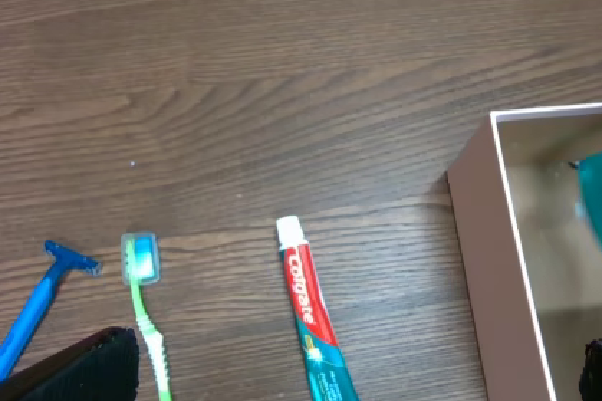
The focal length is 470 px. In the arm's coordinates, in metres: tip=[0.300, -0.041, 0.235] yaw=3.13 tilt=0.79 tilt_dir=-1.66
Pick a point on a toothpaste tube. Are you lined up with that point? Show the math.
Toothpaste tube: at (335, 398)
Where the gripper would land if lowered straight down: (328, 350)
Offset right in the picture ~ 0.005 m
Offset up in the picture ~ -0.030 m
Picture right, in the arm's axes = (cos(yaw), sin(yaw)) = (cos(3.13), sin(3.13)) = (-1.000, 0.012)
Picture up, in the arm's axes = (-sin(yaw), cos(yaw)) = (-0.012, -1.000)
Move = offset right * picture right + offset up * picture up = 0.005 * (-1.000, 0.012) + (-0.030) * (-0.012, -1.000) = (-0.005, 0.030) m
New position = tip + move = (0.300, -0.041) + (-0.005, 0.030) = (0.295, -0.011) m
Length of the move = sqrt((-0.005)**2 + 0.030**2) = 0.030 m
Lined up (within 0.02 m)? 0.030 >= 0.02, so no
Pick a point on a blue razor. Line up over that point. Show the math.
Blue razor: at (66, 259)
Where the gripper would land if lowered straight down: (328, 350)
Offset right in the picture ~ -0.183 m
Offset up in the picture ~ 0.058 m
Picture right, in the arm's axes = (cos(yaw), sin(yaw)) = (cos(3.13), sin(3.13)) = (-1.000, 0.012)
Picture up, in the arm's axes = (-sin(yaw), cos(yaw)) = (-0.012, -1.000)
Move = offset right * picture right + offset up * picture up = -0.183 * (-1.000, 0.012) + 0.058 * (-0.012, -1.000) = (0.182, -0.060) m
New position = tip + move = (0.300, -0.041) + (0.182, -0.060) = (0.482, -0.101) m
Length of the move = sqrt(0.182**2 + (-0.060)**2) = 0.192 m
Already lined up (within 0.02 m)? 0.192 >= 0.02, so no
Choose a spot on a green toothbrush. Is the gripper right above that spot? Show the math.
Green toothbrush: at (137, 243)
Where the gripper would land if lowered straight down: (328, 350)
Offset right in the picture ~ -0.136 m
Offset up in the picture ~ 0.069 m
Picture right, in the arm's axes = (cos(yaw), sin(yaw)) = (cos(3.13), sin(3.13)) = (-1.000, 0.012)
Picture up, in the arm's axes = (-sin(yaw), cos(yaw)) = (-0.012, -1.000)
Move = offset right * picture right + offset up * picture up = -0.136 * (-1.000, 0.012) + 0.069 * (-0.012, -1.000) = (0.135, -0.071) m
New position = tip + move = (0.300, -0.041) + (0.135, -0.071) = (0.435, -0.112) m
Length of the move = sqrt(0.135**2 + (-0.071)**2) = 0.153 m
Lined up (within 0.02 m)? 0.153 >= 0.02, so no
